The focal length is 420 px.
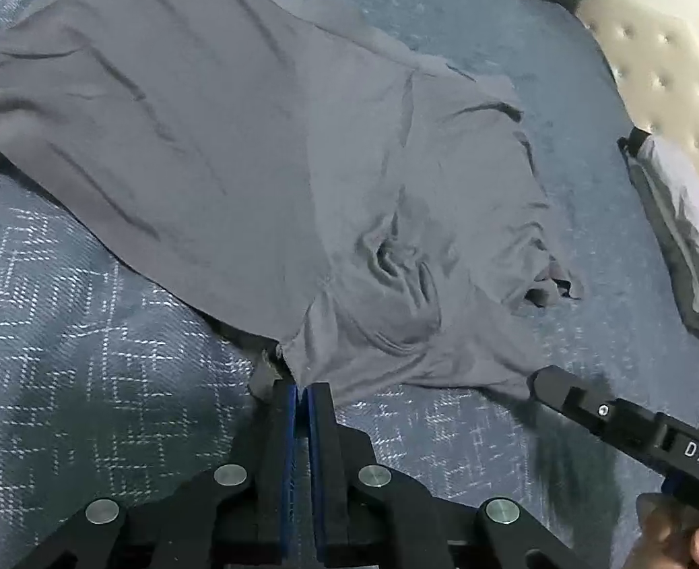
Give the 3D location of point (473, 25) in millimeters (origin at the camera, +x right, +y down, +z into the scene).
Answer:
(164, -316, 428)

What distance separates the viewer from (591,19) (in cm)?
93.3

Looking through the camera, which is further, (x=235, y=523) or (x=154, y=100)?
(x=154, y=100)

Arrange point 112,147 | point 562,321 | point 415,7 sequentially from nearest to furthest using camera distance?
1. point 112,147
2. point 562,321
3. point 415,7

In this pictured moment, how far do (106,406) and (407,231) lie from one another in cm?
15.6

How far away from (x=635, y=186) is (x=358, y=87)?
2.181 ft

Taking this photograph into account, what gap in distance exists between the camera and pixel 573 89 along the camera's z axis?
61.9cm

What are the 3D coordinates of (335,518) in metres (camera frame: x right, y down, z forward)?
(-0.001, 0.043, 0.068)

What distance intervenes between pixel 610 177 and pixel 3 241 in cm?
68.8

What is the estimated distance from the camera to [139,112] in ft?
0.469

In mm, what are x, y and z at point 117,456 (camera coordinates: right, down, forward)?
(-66, 51, 100)

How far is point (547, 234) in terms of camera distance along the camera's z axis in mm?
307

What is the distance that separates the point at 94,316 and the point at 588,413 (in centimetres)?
21.1

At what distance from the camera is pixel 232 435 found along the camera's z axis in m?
0.124

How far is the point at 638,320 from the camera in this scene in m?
0.393

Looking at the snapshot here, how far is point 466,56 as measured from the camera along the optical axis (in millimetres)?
358

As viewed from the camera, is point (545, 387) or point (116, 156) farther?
point (545, 387)

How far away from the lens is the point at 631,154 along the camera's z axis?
639mm

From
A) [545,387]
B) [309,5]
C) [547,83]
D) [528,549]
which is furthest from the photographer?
[547,83]

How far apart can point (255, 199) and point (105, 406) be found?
0.097 metres

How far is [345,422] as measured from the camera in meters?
0.154

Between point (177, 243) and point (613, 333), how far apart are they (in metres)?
0.377

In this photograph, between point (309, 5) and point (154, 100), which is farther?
point (309, 5)
